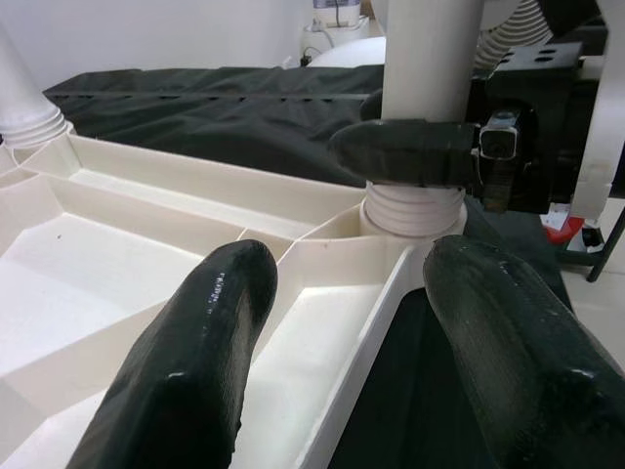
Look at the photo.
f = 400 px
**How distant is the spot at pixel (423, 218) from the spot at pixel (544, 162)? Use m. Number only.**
0.055

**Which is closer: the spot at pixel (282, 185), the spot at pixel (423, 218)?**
spot at pixel (423, 218)

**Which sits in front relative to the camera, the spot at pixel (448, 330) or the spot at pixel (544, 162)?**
spot at pixel (448, 330)

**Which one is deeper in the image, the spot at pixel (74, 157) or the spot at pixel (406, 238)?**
spot at pixel (74, 157)

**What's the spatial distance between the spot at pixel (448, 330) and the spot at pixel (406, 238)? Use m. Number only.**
0.098

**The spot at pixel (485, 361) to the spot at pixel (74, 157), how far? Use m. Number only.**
0.366

